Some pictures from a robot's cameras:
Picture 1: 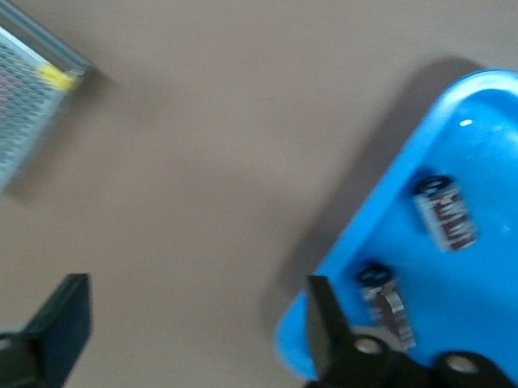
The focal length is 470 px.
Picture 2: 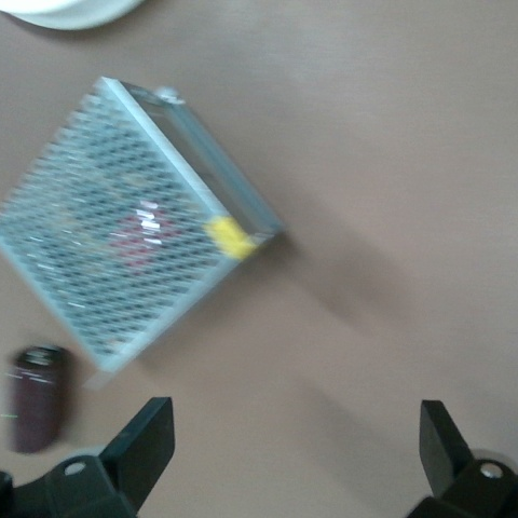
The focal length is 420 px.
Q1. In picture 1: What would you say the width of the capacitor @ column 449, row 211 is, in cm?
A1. 2.9

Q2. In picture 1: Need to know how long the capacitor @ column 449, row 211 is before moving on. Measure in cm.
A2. 5.3

